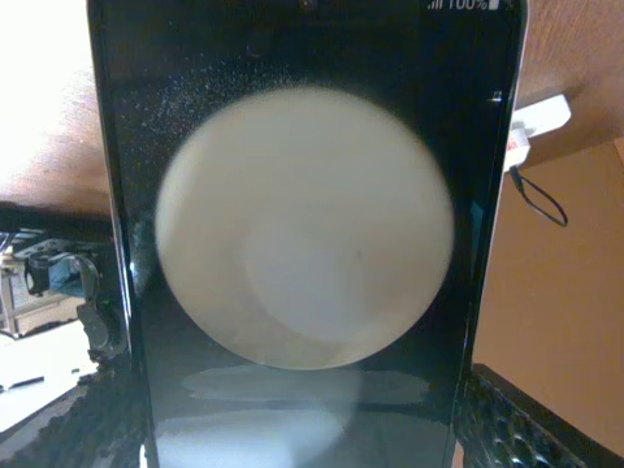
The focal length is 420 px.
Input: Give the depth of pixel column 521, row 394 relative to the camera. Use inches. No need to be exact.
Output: Looking through the camera, pixel column 521, row 394 is about 3 in away.
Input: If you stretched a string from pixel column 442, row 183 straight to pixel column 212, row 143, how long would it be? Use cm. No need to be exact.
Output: Measured point to point, pixel column 442, row 183 and pixel column 212, row 143 are 4 cm apart.
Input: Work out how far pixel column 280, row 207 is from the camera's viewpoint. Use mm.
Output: Along the camera's viewing axis, pixel column 280, row 207 is 75 mm out.
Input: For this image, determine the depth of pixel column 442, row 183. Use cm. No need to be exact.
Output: From the lens, pixel column 442, row 183 is about 8 cm away.
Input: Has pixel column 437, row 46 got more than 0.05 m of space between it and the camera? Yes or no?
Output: Yes
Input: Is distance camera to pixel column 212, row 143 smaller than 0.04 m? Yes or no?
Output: No
